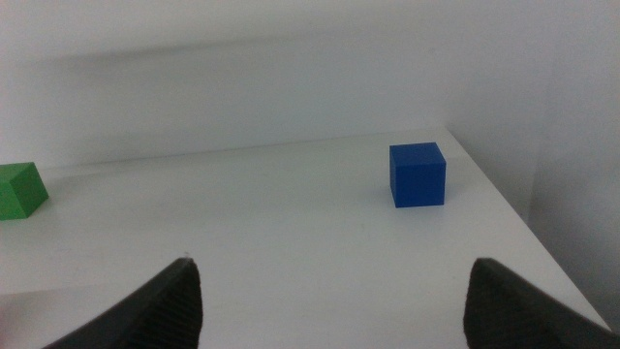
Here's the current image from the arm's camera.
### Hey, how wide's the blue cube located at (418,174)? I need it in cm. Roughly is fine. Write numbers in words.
Six centimetres

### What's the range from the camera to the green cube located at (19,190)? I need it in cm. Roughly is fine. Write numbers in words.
Fifty-two centimetres

